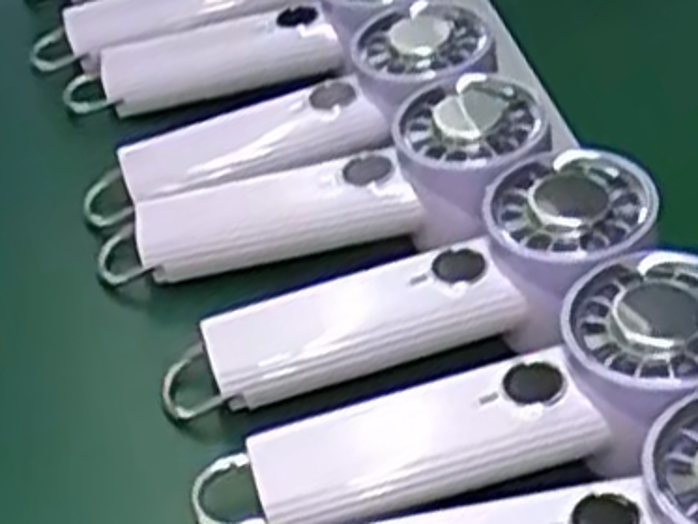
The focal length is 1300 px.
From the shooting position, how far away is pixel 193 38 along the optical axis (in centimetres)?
67.6

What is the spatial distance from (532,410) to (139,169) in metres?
0.229

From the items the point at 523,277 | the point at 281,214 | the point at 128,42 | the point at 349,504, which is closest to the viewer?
the point at 349,504

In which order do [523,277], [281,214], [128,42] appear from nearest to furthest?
[523,277] → [281,214] → [128,42]

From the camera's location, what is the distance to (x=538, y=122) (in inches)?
20.96

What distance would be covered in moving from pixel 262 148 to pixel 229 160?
0.018 meters

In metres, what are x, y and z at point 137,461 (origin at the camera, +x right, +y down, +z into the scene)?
(-0.079, 0.075, 0.482)

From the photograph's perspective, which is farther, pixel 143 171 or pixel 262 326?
pixel 143 171

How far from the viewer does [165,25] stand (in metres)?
0.675

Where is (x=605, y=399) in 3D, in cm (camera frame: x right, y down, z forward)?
(8.6, 4.6, 44.4)

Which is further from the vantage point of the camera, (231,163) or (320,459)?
(231,163)

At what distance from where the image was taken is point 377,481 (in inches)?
17.47

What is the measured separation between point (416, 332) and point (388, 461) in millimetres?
66

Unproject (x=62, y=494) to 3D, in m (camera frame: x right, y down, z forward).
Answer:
(-0.104, 0.085, 0.469)

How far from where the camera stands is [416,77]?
1.912 ft

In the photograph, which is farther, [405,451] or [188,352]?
[188,352]

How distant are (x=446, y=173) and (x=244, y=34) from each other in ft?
0.624

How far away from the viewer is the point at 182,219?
0.564m

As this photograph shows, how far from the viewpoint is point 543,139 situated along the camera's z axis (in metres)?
0.528

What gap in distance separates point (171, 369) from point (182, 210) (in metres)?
0.084

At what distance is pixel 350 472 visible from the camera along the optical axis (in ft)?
1.459

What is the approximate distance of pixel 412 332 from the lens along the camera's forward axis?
497 mm
